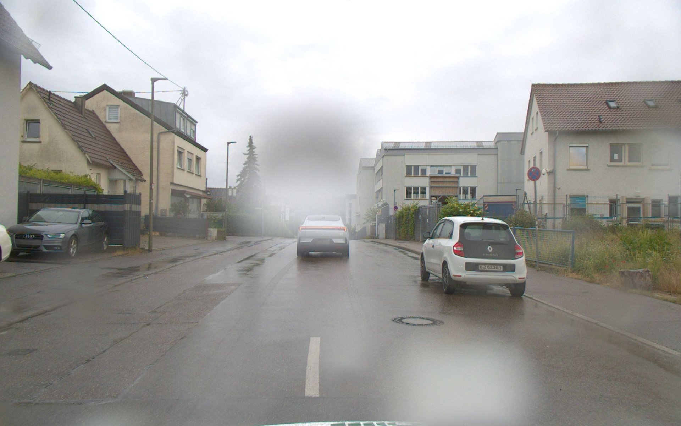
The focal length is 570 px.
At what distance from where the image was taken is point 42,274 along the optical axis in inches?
504

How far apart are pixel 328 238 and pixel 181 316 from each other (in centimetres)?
1203

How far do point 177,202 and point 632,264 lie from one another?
2975 centimetres

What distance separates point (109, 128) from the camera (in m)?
37.7

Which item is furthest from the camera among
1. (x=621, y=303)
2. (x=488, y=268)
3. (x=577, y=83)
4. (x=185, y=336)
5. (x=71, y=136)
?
(x=577, y=83)

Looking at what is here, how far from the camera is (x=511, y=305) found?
37.7ft

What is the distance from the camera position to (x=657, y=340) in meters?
7.42

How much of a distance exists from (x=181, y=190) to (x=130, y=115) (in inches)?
232

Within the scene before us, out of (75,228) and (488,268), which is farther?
(75,228)

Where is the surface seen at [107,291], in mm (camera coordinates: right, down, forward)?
(-4640, 1527, 11127)

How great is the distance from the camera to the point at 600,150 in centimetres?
3657

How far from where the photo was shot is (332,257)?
20.4 metres

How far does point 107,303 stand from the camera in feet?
32.1

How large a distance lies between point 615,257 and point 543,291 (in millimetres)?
5277

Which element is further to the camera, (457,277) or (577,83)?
(577,83)

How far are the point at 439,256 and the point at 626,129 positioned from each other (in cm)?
2838

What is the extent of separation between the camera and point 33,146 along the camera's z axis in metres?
29.8

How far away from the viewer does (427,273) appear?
14.3 m

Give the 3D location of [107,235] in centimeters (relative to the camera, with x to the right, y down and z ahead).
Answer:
(-808, 82, 1937)

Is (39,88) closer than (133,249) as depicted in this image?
No

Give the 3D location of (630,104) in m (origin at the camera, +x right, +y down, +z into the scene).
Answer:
(19.16, -6.78, 38.64)

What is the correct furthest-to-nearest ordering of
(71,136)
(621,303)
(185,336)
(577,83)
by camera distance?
(577,83), (71,136), (621,303), (185,336)

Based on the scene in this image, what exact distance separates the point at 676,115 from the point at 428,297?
32855 millimetres
